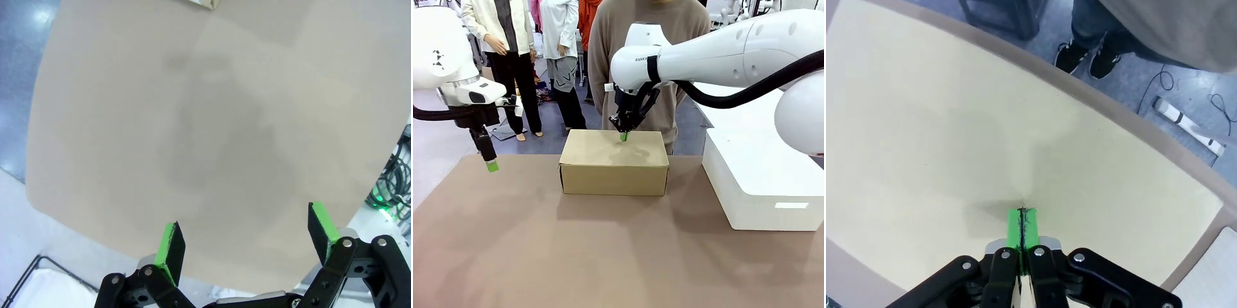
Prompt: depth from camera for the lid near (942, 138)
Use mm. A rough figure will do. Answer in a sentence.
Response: From where the picture was taken, the lid near (942, 138) is about 152 millimeters away.

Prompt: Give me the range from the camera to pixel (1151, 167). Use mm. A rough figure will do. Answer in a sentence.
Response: The z-distance from the camera to pixel (1151, 167) is 153 millimeters.

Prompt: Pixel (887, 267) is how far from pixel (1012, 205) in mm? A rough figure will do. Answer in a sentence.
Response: The distance from pixel (1012, 205) to pixel (887, 267) is 133 millimeters.

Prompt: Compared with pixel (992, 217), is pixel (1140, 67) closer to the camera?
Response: no

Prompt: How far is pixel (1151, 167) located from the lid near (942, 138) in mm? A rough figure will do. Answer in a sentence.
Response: Taking depth into account, pixel (1151, 167) and the lid near (942, 138) are 132 millimeters apart.

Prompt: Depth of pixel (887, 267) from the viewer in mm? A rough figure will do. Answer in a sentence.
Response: Pixel (887, 267) appears at a camera distance of 186 millimeters.

